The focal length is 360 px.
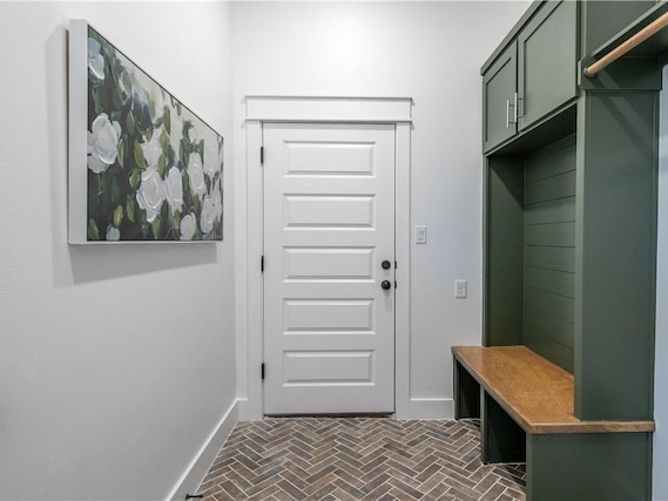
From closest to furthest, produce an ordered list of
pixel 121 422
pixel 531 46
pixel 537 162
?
pixel 121 422, pixel 531 46, pixel 537 162

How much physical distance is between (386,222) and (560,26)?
1.45 m

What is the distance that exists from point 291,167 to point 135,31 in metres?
1.30

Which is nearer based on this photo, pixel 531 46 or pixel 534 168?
pixel 531 46

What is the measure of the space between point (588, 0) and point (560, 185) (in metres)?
0.95

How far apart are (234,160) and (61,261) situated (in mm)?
1717

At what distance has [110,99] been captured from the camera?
3.90ft

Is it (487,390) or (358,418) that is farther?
(358,418)

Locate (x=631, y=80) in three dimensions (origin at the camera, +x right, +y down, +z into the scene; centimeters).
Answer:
(121, -69, 142)

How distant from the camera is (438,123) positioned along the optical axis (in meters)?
2.59

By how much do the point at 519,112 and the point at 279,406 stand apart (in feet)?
8.15

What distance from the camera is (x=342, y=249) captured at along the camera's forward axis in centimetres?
264

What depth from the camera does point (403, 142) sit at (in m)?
2.59

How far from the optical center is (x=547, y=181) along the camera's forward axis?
2204 millimetres

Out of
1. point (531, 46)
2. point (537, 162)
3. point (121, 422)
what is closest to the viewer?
point (121, 422)

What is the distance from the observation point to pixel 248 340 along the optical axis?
8.78ft

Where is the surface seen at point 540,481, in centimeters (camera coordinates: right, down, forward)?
(87, 97, 149)

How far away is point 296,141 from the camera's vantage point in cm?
262

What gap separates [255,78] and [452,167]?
1.55 m

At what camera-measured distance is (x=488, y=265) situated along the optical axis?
2.53 metres

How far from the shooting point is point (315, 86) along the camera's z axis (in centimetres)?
259

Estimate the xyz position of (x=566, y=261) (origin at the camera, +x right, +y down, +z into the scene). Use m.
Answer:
(1.33, 0.06, 2.02)

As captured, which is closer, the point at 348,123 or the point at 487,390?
the point at 487,390
